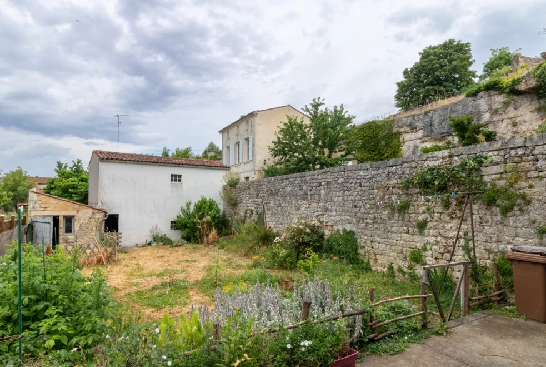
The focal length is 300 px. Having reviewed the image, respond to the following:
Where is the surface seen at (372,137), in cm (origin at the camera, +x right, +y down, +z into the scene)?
(563, -264, 1723)

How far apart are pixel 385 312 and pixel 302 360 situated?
1689 millimetres

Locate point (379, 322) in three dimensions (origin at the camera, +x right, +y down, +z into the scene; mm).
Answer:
(1315, 1733, 3862)

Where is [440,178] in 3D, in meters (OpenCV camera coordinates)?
(3.39, -0.12, 6.26)

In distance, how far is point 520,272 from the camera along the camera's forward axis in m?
4.55

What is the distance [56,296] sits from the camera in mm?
3399

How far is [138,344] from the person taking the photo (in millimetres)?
2548

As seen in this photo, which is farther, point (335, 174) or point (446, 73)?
point (446, 73)

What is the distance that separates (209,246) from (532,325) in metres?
11.9

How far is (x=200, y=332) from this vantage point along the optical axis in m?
2.92

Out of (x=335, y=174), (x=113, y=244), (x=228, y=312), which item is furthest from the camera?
(x=113, y=244)

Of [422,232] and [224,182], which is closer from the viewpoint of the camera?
[422,232]

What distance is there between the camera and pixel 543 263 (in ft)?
14.0

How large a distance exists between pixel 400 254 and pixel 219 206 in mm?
11394

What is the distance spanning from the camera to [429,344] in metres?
3.78

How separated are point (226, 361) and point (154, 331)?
74 centimetres

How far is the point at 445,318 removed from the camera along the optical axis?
14.2ft

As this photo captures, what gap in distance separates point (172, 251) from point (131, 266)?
9.49ft

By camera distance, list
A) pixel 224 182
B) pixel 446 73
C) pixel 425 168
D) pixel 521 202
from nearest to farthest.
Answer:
1. pixel 521 202
2. pixel 425 168
3. pixel 224 182
4. pixel 446 73

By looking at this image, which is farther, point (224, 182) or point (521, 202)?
point (224, 182)

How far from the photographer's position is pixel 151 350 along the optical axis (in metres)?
2.52

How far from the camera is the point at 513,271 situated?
15.3 ft

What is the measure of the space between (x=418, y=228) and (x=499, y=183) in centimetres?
186
